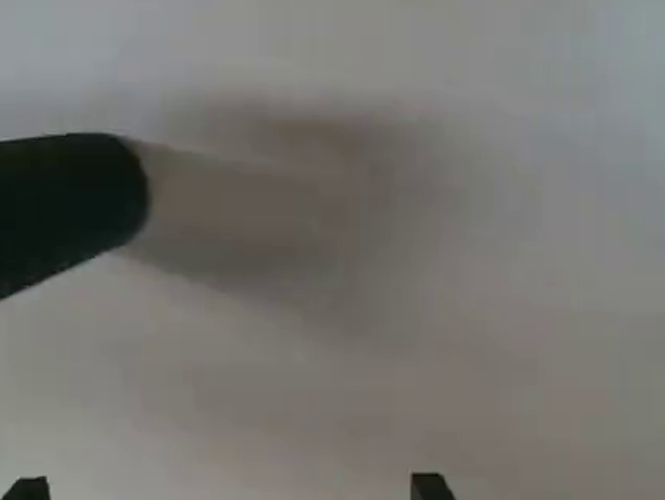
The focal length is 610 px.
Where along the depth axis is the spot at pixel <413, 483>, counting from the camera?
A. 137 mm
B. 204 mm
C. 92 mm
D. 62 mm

A. 137 mm

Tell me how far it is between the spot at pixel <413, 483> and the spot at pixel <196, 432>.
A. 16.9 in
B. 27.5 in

A. 16.9 in

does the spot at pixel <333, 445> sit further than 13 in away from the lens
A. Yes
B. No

A. Yes

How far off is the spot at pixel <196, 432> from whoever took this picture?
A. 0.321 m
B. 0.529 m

B. 0.529 m

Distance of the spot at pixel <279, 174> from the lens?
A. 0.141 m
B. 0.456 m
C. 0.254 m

B. 0.456 m

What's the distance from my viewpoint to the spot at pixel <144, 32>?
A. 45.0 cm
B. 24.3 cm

A. 45.0 cm

